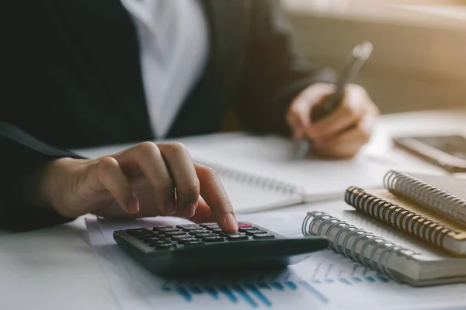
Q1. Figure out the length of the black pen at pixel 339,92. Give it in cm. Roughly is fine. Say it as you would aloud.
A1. Fourteen centimetres

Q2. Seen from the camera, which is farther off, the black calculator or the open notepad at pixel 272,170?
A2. The open notepad

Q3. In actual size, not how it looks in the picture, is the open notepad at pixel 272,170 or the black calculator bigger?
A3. The open notepad

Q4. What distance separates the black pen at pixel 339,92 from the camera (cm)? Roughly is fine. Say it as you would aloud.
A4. One hundred eleven centimetres

